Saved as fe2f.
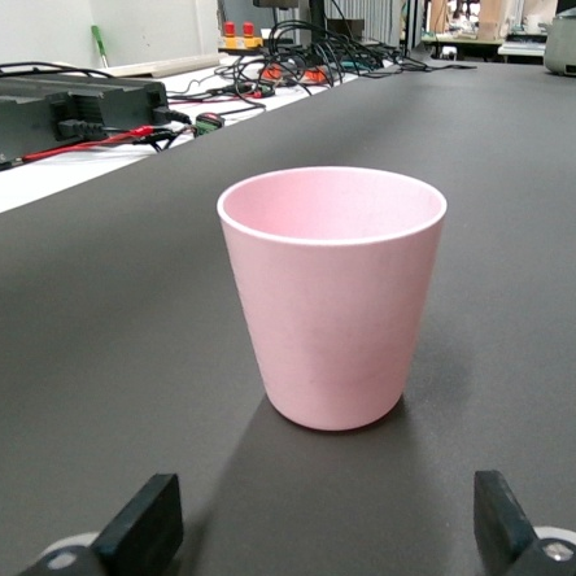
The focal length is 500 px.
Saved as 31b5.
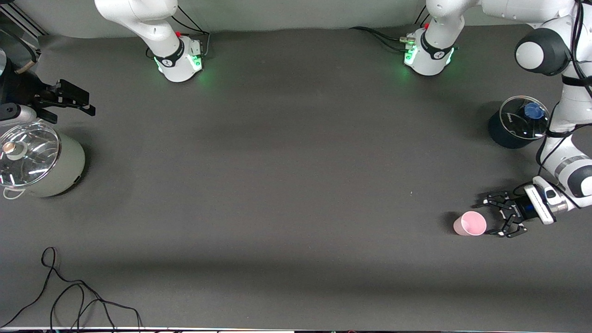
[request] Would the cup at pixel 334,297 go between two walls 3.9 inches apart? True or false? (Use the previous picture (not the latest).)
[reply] True.
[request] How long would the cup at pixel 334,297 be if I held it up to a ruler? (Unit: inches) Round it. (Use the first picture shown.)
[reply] Along its longest axis, the cup at pixel 334,297 measures 4 inches.
